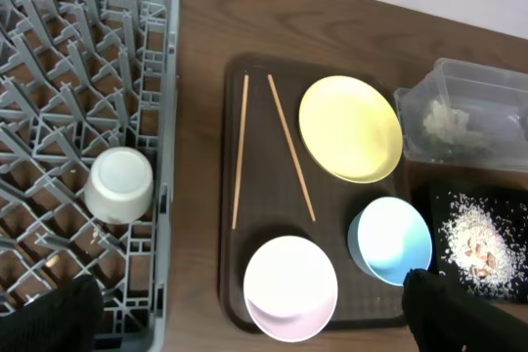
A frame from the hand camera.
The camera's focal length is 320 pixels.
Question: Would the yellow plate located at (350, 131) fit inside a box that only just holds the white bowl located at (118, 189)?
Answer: no

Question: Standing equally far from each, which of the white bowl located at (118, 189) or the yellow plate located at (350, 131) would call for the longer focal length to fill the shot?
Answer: the white bowl

